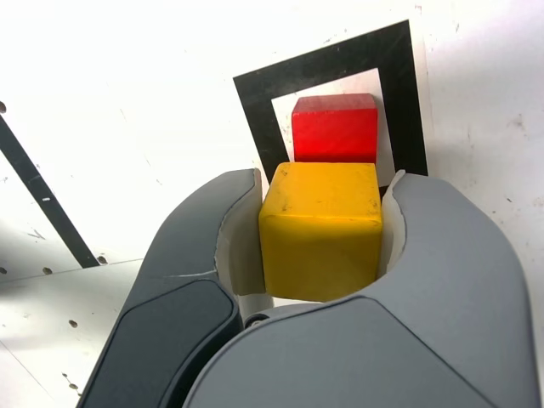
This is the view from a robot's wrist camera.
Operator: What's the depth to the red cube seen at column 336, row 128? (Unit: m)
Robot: 0.156 metres.
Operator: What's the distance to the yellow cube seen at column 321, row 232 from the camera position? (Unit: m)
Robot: 0.107 metres.
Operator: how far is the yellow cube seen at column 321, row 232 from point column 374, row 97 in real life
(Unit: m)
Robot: 0.112 metres.
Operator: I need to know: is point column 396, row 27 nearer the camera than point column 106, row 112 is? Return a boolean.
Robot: True
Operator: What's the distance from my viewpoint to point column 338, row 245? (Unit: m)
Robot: 0.108 metres.
